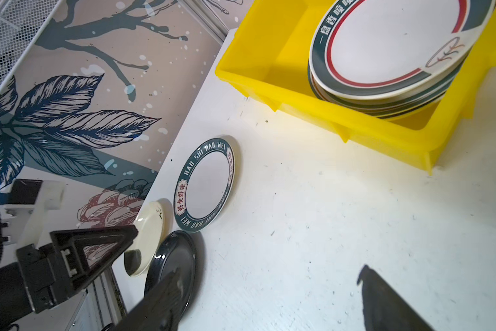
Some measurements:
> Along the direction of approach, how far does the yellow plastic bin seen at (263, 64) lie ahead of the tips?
Close to 0.412 m.
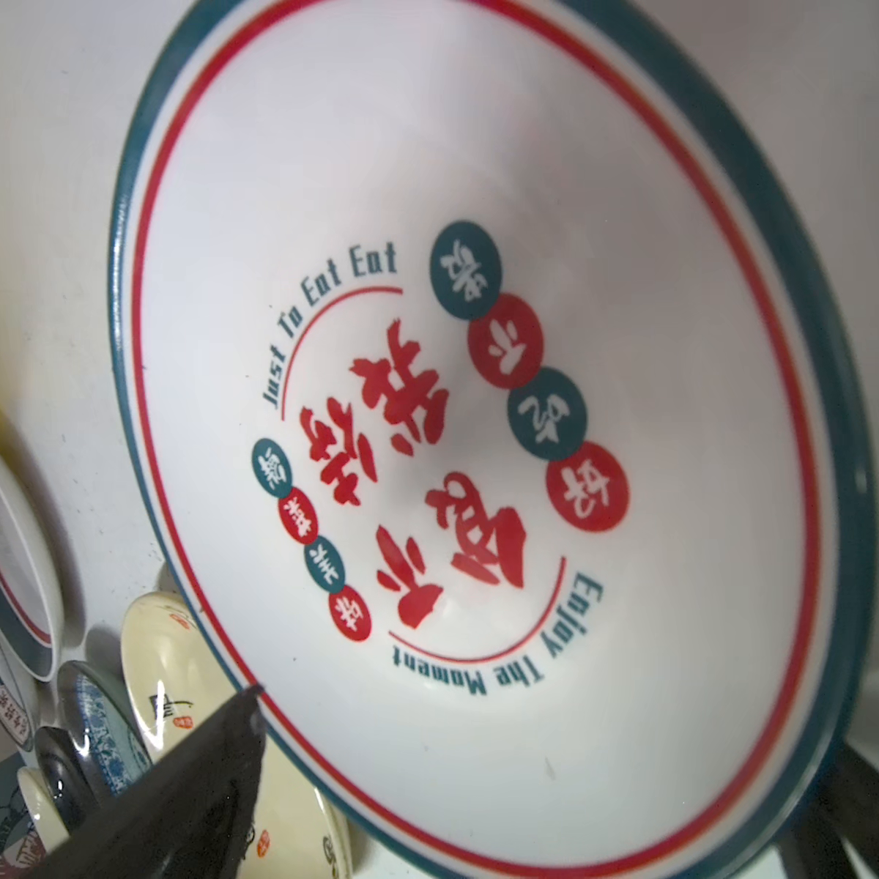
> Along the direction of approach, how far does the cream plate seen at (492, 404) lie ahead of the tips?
Close to 0.041 m.
